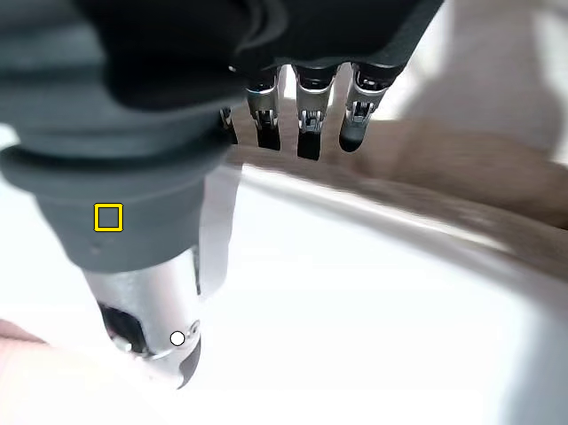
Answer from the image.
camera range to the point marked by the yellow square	61 mm.
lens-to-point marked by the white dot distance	89 mm.
